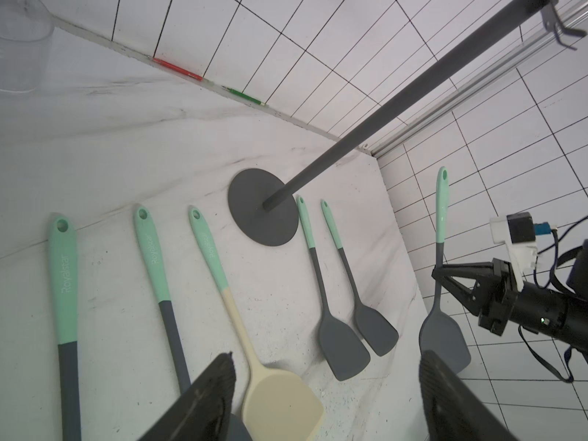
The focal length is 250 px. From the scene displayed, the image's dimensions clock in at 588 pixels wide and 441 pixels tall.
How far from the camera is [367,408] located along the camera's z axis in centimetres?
43.1

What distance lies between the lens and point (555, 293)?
278 millimetres

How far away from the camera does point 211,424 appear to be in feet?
0.269

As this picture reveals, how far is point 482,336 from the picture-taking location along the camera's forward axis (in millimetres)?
584

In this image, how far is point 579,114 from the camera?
18.14 inches

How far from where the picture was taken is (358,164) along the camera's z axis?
73.5cm

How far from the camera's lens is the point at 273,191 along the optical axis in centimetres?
47.0

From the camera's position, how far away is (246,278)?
37.7 centimetres

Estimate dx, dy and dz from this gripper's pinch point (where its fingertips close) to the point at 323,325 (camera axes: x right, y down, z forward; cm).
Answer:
(4.1, 11.8, 32.9)

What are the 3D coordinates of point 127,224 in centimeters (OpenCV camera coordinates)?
(-18.8, 0.5, 31.0)

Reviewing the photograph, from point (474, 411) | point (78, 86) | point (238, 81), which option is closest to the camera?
point (474, 411)

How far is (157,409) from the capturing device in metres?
0.266

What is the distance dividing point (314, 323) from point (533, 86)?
0.713m

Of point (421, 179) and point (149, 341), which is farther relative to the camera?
point (421, 179)

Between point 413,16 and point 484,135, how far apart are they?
35.1 cm

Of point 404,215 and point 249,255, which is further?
point 404,215

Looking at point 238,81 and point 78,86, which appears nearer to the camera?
point 78,86

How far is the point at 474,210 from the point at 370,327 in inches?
16.51

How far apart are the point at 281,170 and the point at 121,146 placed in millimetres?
257

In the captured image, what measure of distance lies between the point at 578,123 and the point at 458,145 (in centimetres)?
23.5

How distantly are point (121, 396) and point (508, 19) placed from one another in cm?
46.1

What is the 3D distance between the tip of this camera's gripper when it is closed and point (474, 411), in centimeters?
5.0

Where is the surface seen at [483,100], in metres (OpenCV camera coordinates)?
(0.504, -0.299, 0.601)

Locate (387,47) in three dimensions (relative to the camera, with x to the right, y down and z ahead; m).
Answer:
(0.196, -0.338, 0.497)

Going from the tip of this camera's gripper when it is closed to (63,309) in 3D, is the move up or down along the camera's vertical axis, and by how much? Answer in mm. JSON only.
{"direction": "down", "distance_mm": 24}

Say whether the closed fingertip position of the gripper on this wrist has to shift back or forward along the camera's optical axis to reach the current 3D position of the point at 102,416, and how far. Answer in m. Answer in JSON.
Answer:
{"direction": "forward", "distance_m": 0.149}

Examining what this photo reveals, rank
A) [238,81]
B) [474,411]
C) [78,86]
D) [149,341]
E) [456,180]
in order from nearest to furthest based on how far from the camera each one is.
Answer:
[474,411], [149,341], [78,86], [238,81], [456,180]
